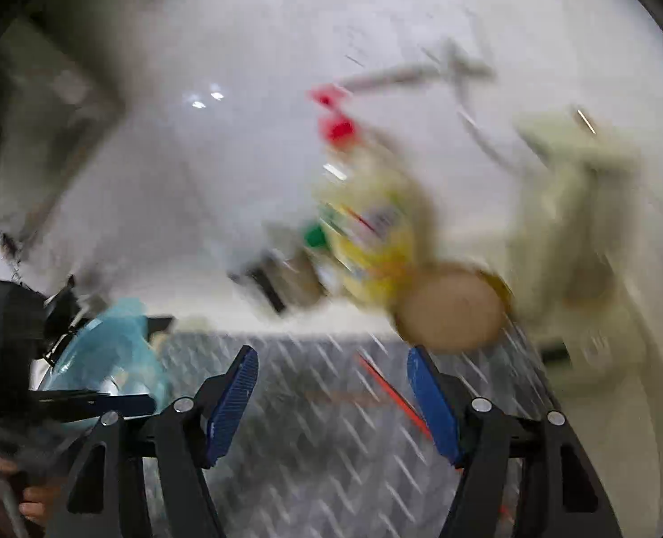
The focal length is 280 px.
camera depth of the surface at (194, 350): 38.3 cm
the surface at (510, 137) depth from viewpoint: 25.8 cm
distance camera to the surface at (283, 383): 29.8 cm
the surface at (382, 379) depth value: 26.7 cm
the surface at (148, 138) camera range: 35.1 cm
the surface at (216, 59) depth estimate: 26.3 cm
